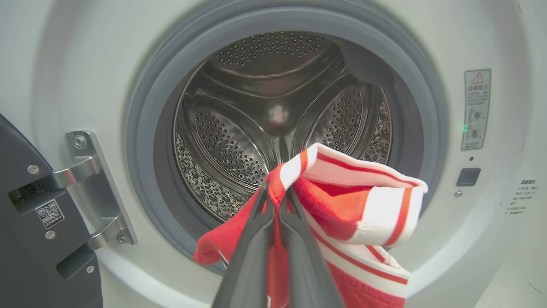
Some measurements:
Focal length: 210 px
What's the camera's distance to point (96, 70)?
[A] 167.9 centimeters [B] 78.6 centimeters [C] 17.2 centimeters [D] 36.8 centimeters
[C]
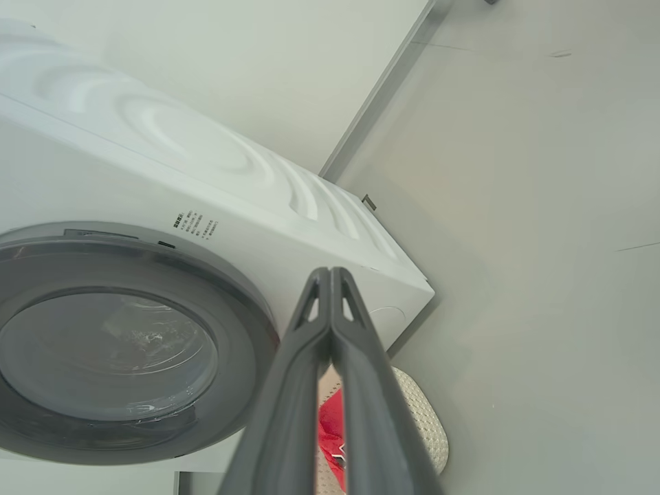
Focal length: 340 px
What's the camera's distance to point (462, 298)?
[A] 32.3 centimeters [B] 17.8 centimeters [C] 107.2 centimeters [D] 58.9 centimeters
[D]
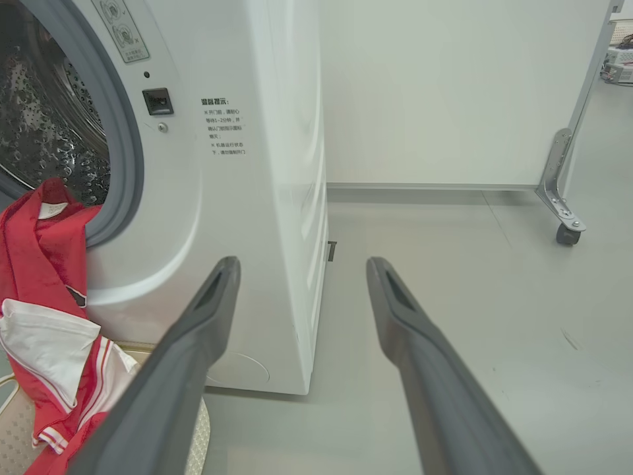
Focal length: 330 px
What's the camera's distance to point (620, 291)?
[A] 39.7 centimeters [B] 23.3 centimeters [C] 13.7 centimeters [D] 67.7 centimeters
[D]
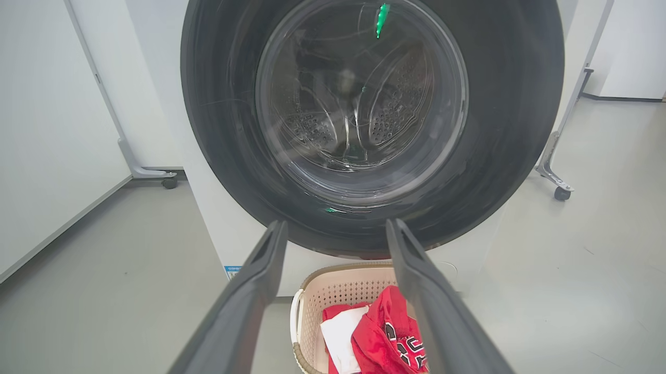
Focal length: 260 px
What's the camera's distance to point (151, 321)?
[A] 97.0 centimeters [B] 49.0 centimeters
[B]
